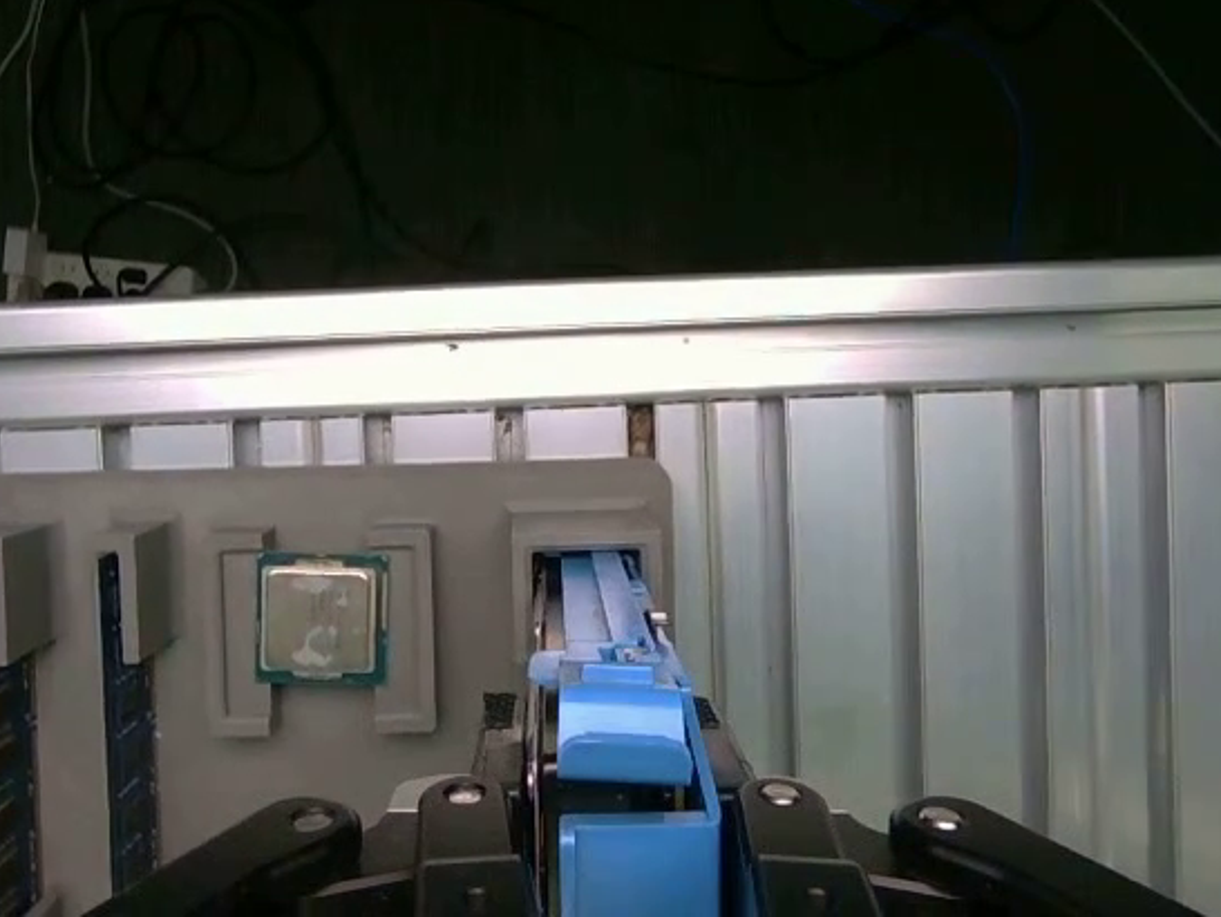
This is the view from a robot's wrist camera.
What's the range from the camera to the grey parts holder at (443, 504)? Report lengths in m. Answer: 0.261 meters.
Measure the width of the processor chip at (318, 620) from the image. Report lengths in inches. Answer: 1.4 inches.
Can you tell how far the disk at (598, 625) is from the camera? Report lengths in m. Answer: 0.172 meters.
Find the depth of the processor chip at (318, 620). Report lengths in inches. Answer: 9.8 inches.
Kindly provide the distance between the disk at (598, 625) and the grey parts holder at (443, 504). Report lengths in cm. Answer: 9.9 centimeters.
